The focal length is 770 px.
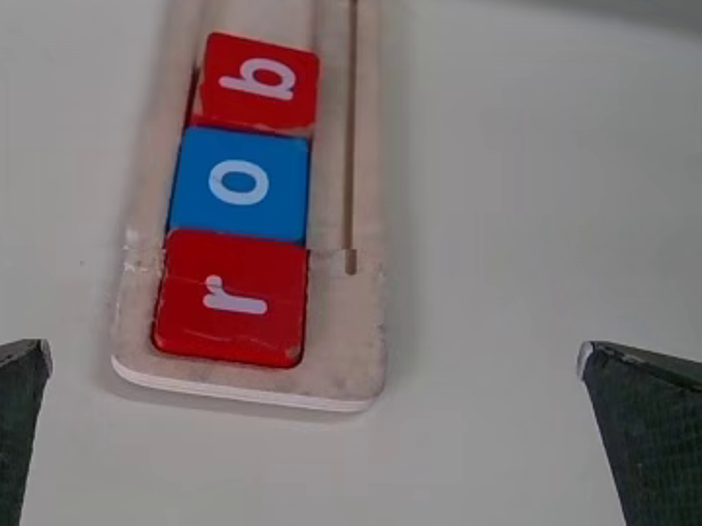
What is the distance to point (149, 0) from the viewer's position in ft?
0.719

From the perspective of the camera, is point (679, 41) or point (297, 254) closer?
point (297, 254)

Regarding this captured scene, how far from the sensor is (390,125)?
0.690ft

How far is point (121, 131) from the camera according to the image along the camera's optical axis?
194mm

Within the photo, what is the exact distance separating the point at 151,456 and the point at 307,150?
0.282ft

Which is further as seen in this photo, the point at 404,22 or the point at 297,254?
the point at 404,22

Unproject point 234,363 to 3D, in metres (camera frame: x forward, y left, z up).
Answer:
(0.164, 0.025, -0.022)

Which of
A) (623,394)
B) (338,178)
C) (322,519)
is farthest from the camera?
(338,178)

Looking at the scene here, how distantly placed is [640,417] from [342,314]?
0.089 m

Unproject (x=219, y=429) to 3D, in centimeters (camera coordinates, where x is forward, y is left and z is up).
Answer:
(15.9, 2.8, -3.5)

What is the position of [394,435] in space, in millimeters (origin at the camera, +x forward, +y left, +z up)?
(166, -9, -37)

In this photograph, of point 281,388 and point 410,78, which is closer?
point 281,388

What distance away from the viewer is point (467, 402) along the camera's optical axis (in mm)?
174

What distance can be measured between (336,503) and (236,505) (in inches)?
0.80

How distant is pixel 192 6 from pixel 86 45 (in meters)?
0.031

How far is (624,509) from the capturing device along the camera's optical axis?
0.097 metres

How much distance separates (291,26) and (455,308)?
3.76 inches

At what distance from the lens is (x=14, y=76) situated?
195mm

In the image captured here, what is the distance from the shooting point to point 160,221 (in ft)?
0.590

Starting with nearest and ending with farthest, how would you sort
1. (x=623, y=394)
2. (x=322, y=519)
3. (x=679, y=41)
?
(x=623, y=394) → (x=322, y=519) → (x=679, y=41)

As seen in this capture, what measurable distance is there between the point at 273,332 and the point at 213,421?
0.023 meters

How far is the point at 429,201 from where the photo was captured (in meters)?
0.200

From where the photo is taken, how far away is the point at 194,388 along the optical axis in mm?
161
